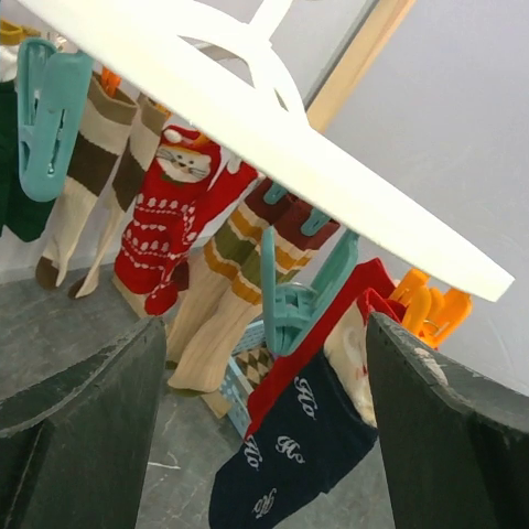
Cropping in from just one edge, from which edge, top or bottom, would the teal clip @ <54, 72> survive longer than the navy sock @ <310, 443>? bottom
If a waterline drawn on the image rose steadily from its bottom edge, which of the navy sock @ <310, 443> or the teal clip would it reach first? the navy sock
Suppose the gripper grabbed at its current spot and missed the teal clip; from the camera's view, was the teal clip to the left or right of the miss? left
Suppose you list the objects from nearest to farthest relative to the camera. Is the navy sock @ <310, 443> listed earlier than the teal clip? no
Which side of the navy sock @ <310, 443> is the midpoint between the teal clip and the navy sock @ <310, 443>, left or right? left
